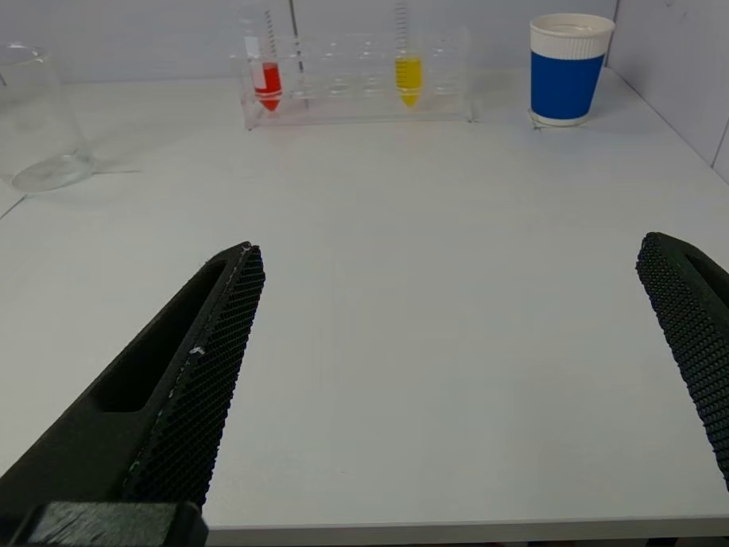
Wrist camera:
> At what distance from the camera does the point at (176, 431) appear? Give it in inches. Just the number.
3.2
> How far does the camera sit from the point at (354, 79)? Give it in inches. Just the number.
24.0
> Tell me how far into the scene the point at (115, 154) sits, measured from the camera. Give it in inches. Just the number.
20.8
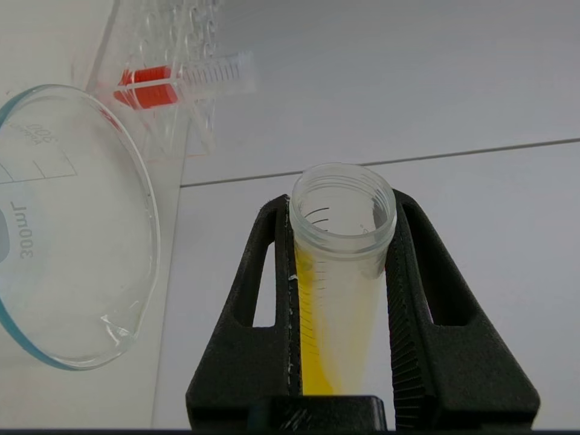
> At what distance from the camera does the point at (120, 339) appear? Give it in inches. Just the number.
12.0
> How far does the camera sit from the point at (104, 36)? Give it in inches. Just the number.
12.9
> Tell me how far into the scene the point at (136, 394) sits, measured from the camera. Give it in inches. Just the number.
12.5
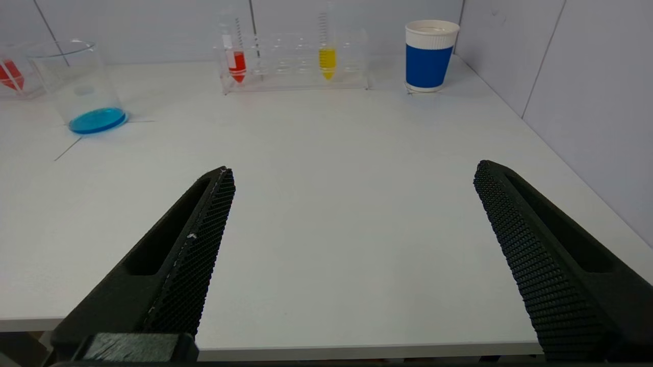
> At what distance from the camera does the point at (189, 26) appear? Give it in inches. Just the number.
25.2
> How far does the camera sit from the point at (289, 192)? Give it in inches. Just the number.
13.4
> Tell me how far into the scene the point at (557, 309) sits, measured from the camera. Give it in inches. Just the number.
3.1
